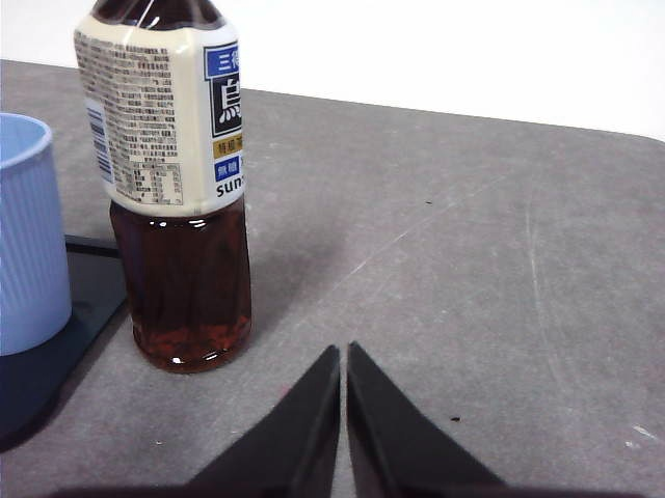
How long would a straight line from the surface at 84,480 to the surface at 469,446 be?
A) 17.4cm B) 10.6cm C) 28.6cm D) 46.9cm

A)

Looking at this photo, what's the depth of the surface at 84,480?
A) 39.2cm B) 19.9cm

B)

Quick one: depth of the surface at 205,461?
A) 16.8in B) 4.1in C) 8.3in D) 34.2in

C)

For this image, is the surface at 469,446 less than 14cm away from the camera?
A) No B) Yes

A)

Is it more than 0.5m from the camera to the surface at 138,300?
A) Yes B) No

B)

